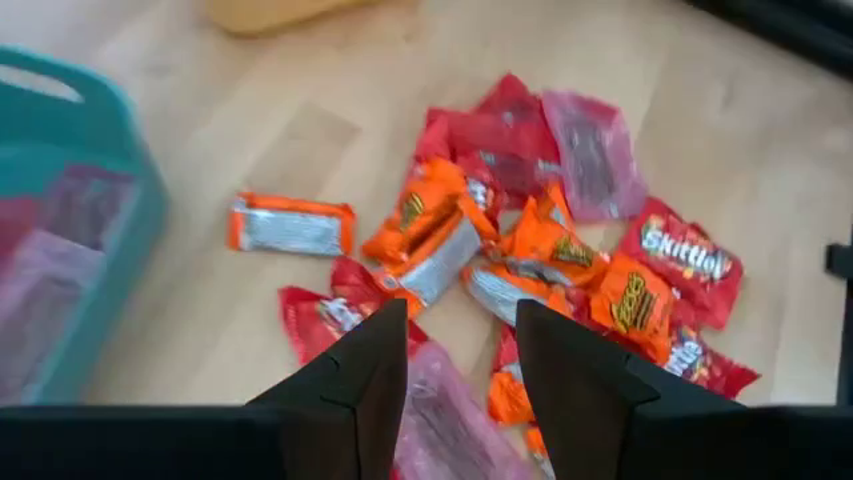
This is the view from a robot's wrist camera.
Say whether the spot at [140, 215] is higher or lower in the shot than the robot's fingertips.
Higher.
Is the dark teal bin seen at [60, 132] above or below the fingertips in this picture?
Above.
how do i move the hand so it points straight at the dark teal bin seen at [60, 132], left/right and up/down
22.8 centimeters to the left, 3.1 centimeters up.
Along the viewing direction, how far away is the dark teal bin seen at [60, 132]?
25.1 centimeters.
